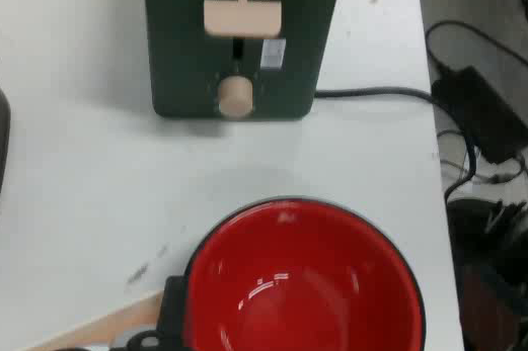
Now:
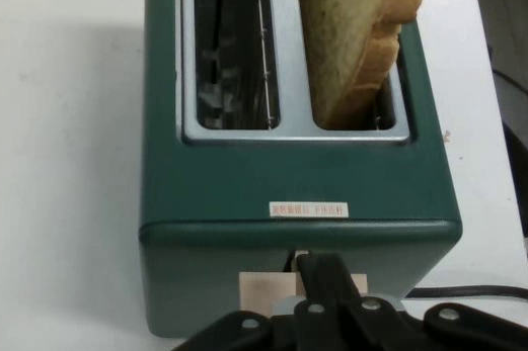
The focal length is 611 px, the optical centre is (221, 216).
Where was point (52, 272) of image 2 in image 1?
[86, 79]
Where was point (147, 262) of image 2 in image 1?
[148, 5]
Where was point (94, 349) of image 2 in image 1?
[116, 124]
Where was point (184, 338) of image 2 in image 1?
[178, 118]
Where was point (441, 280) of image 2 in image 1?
[362, 86]
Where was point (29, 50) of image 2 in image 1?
out of view
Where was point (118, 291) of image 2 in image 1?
[132, 91]
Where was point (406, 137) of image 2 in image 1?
out of view
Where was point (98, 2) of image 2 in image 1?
out of view
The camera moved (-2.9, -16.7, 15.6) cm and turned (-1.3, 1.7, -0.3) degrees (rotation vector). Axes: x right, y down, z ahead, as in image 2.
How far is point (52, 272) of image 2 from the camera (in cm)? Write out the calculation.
Same point in image 1: (86, 79)
Lens distortion: small
Without the rotation = (86, 79) rotated by (1.3, -1.7, 0.3) degrees = (67, 63)
Parallax in y = 63 - 272 = -209 px
Pixels from centre = 63 - 216 = -153 px
Depth = (focal length * move down - pixels from centre * move ahead) / parallax = (611 * (-16.7) - (-153) * 15.6) / (-209) = (-10203.7 - (-2386.8)) / (-209) = -7816.9 / (-209) = 37.4 cm
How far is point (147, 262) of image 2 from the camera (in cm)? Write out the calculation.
Same point in image 1: (148, 5)
Lens distortion: small
Without the rotation = (148, 5) rotated by (1.3, -1.7, 0.3) degrees = (130, -12)
Parallax in y = -12 - 262 = -274 px
Pixels from centre = -12 - 216 = -228 px
Depth = (focal length * move down - pixels from centre * move ahead) / parallax = (611 * (-16.7) - (-228) * 15.6) / (-274) = (-10203.7 - (-3556.8)) / (-274) = -6646.9 / (-274) = 24.3 cm
